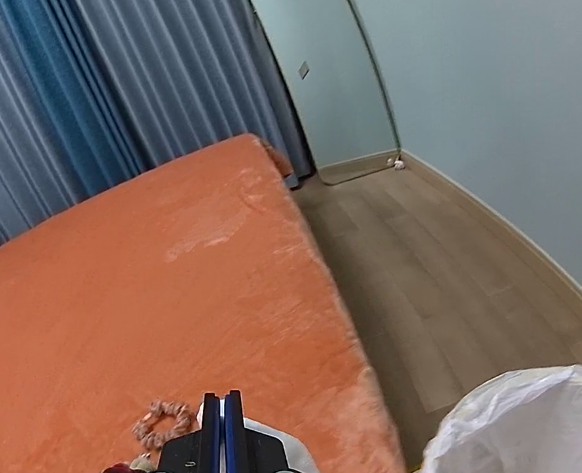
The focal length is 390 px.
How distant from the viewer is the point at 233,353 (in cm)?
48.3

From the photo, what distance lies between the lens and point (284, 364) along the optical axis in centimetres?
44.5

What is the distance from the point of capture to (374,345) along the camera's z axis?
1041 mm

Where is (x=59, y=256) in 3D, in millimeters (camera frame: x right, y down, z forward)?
(-688, 37, 1014)

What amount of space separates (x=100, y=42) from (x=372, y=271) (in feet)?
5.210

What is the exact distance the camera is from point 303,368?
43.4cm

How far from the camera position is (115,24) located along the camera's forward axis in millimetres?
1522

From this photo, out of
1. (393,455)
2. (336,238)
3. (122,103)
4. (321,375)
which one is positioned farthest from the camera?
(122,103)

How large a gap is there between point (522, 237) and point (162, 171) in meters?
1.300

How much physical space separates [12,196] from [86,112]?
2.170ft

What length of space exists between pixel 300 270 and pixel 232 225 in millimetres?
247

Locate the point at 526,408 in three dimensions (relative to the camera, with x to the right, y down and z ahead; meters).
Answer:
(0.243, 0.151, 0.306)

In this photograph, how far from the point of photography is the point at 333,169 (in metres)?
2.016

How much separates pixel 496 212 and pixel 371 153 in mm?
866

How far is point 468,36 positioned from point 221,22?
113.0 centimetres

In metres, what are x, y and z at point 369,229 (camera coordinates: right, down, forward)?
(0.322, -0.034, 1.562)

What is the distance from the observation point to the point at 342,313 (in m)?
0.534

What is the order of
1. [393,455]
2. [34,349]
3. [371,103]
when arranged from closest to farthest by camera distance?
[393,455] → [34,349] → [371,103]

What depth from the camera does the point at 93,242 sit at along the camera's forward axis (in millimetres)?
1001

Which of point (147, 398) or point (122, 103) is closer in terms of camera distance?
point (147, 398)

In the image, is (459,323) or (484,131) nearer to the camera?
(459,323)

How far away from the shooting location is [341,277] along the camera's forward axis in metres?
1.340

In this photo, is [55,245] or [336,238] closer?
[55,245]
